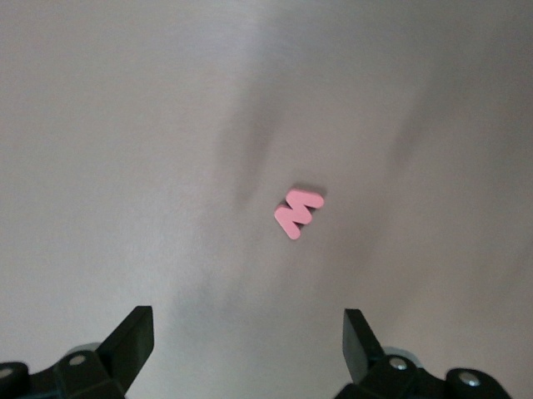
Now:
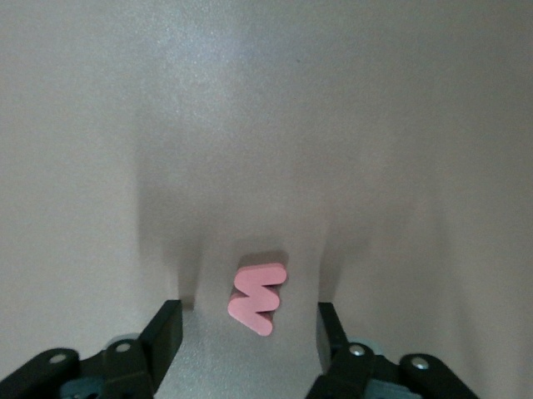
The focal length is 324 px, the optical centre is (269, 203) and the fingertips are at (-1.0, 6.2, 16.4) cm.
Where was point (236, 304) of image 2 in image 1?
[282, 211]
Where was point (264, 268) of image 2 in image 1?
[309, 194]
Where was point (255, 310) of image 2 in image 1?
[293, 220]
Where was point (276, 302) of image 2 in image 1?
[309, 219]
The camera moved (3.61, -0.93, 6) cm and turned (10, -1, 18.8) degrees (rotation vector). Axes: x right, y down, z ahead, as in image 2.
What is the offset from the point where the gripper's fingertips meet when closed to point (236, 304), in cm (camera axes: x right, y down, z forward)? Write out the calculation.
Match in image 1: (282, 211)
Lens distortion: small
Without the rotation = (282, 211) rotated by (-10, 1, -18.8) degrees = (299, 262)
Parallax in x = 299 - 236 = 63 px
Pixels from centre = 299 - 269 = 30 px
Depth = (focal length × move right - pixels from centre × move ahead) / parallax = (324 × 3.61 - 30 × 6) / 63 = (1169.64 - 180) / 63 = 989.64 / 63 = 15.7 cm
Right of the camera = (x - centre x) × depth / focal length = (236 - 269) × 15.7 / 324 = -1.6 cm
Down from the camera = (y - centre y) × depth / focal length = (304 - 203) × 15.7 / 324 = 4.9 cm
From the fingertips = (right, down, depth) - fingertips = (-1.6, 4.9, 15.7) - (-1.0, 6.2, 16.4) = (-0.6, -1.3, -0.7) cm
Between the fingers? maybe
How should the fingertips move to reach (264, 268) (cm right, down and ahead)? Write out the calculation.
Match in image 1: (309, 194)
Lens distortion: small
Without the rotation = (309, 194) rotated by (-10, 1, -18.8) degrees = (319, 236)
Parallax in x = 319 - 264 = 55 px
Pixels from centre = 319 - 269 = 50 px
Depth = (focal length × move right - pixels from centre × move ahead) / parallax = (324 × 3.61 - 50 × 6) / 55 = (1169.64 - 300) / 55 = 869.64 / 55 = 15.8 cm
Right of the camera = (x - centre x) × depth / focal length = (264 - 269) × 15.8 / 324 = -0.2 cm
Down from the camera = (y - centre y) × depth / focal length = (268 - 203) × 15.8 / 324 = 3.2 cm
From the fingertips = (right, down, depth) - fingertips = (-0.2, 3.2, 15.8) - (-1.0, 6.2, 16.4) = (0.8, -3.0, -0.6) cm
Between the fingers? no
